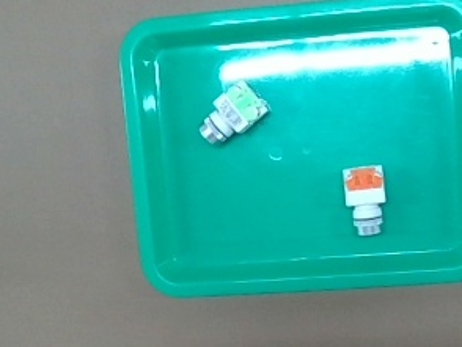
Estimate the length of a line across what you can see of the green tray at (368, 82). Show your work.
Actual size ≈ 26.3 cm
Edge pixels: (296, 5), (321, 290)
Size in pixels = √((321 − 296)² + (290 − 5)²) = 286 px
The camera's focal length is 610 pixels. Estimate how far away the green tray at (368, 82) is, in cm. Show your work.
Depth = focal length × actual size ÷ size in pixels = 610 × 26.3 ÷ 286 = 56.1 cm
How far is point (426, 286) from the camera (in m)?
0.594
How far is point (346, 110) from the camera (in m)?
0.582
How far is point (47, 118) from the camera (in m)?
0.605
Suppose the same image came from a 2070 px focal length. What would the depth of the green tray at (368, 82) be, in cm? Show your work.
Depth = focal length × actual size ÷ size in pixels = 2070 × 26.3 ÷ 286 = 190.4 cm
